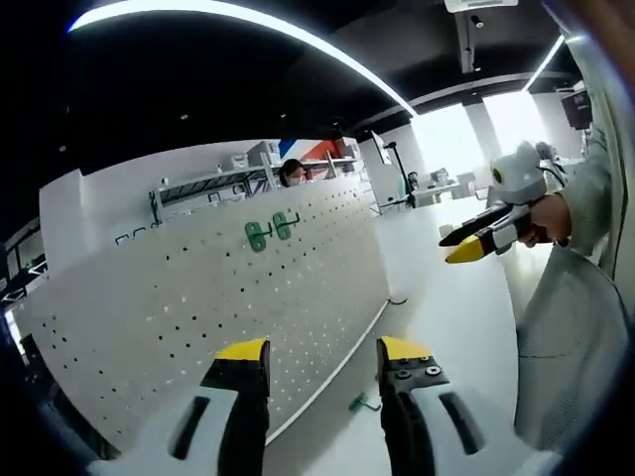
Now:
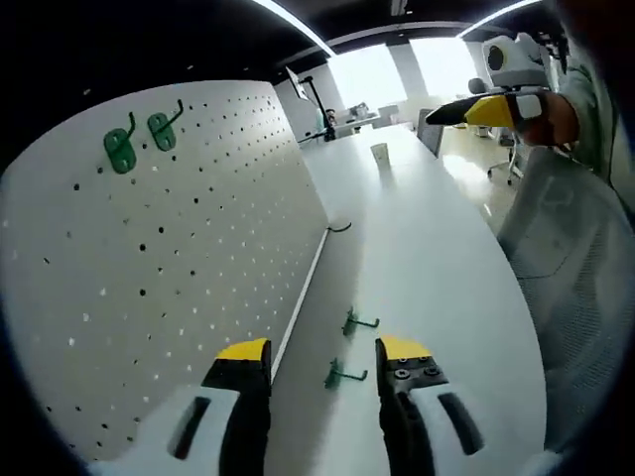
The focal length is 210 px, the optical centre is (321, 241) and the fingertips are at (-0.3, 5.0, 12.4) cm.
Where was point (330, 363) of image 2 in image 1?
[357, 395]
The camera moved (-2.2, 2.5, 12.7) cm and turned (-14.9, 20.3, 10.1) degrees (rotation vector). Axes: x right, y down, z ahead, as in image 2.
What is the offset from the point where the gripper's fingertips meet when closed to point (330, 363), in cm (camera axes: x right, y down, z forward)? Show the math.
Match in image 1: (357, 395)
Lens distortion: too large to triangulate
Estimated depth ≈ 22.2 cm
Right of the camera ≈ 1.1 cm
Down from the camera ≈ 14.7 cm
Offset = (right, down, depth) - fingertips = (1.1, 14.7, 22.2) - (-0.3, 5.0, 12.4) = (1.4, 9.7, 9.8) cm
Between the fingers? no
